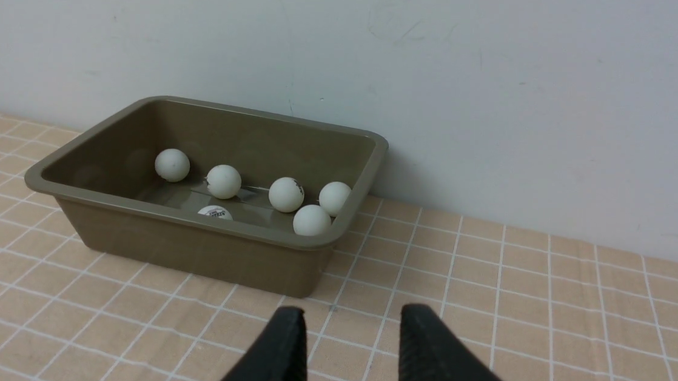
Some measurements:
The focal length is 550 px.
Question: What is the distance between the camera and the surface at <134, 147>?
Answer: ~63.1 cm

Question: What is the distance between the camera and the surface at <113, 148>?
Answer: ~59.9 cm

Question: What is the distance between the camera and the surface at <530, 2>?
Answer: ~51.5 cm

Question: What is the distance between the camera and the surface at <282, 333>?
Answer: ~10.0 cm

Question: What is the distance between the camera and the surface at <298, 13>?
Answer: ~59.6 cm

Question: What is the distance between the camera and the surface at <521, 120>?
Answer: ~57.4 cm

